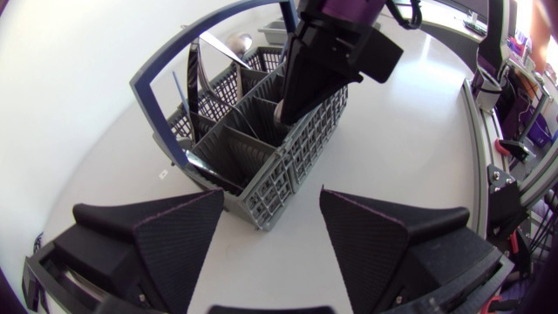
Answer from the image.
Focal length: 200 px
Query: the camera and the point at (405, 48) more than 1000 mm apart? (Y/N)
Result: N
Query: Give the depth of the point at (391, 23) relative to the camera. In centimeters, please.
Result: 60.7 cm or so.
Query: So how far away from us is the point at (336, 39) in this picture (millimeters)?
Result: Somewhere near 106 mm.
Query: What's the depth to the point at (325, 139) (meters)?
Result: I'd estimate 0.266 m.
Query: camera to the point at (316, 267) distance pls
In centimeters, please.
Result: It's 19.1 cm away.
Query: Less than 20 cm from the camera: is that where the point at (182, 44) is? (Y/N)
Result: Y
